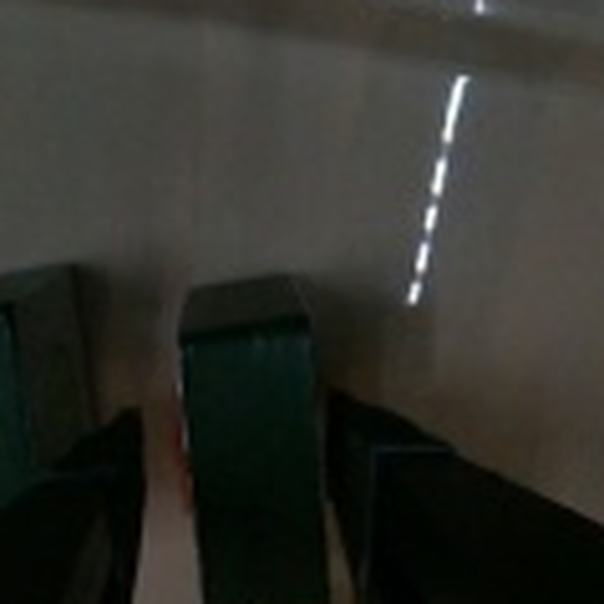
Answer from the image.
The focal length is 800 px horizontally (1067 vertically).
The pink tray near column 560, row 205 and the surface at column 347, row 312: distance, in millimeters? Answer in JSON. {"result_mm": 43}
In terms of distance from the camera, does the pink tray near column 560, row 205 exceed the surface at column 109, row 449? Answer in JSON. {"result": true}
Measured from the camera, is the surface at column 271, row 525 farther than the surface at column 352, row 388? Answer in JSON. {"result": false}
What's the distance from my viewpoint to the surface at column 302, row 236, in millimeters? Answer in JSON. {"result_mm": 158}
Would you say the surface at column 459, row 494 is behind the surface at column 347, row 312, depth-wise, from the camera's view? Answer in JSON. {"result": false}
